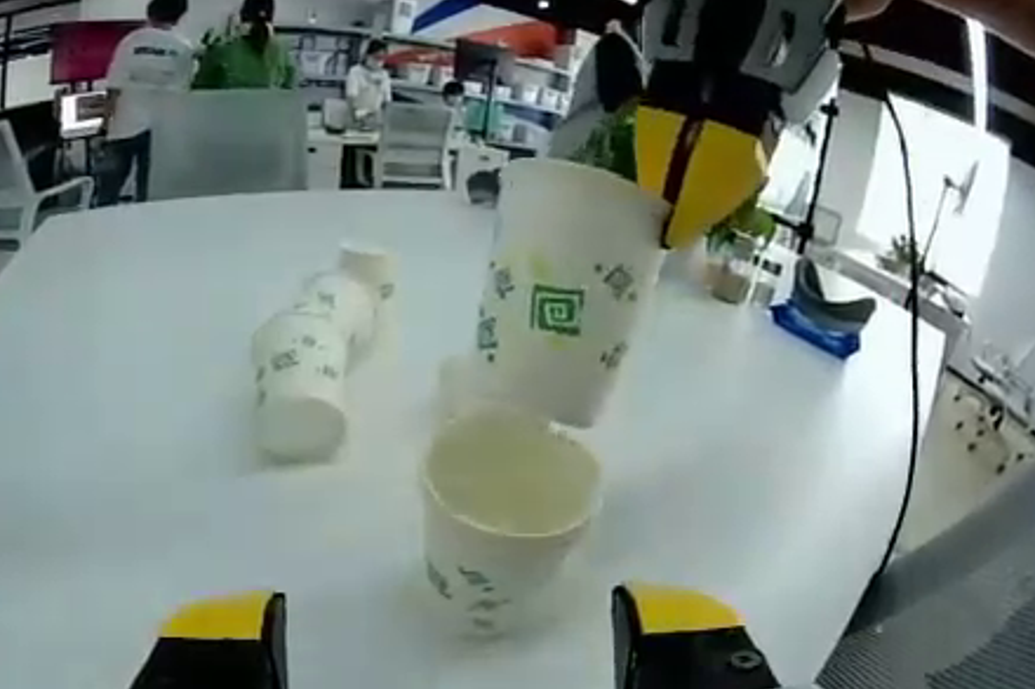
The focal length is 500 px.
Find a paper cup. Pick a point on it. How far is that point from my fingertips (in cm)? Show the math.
Where the fingertips would meet: pixel (439, 557), depth ≈ 12.4 cm
Paper cup: pixel (572, 269), depth ≈ 15.5 cm
Ahead = object depth - fingertip depth = 15.5 - 12.4 = 3.1 cm
Right of the fingertips ≈ 4.3 cm
Down from the fingertips ≈ -8.2 cm
Straight-line distance = √(ahead² + right² + down²) = √(3.1² + 4.3² + (-8.2)²) = 9.8 cm
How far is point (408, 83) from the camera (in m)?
4.291
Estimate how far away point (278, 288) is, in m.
0.551
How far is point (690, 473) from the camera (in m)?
0.337
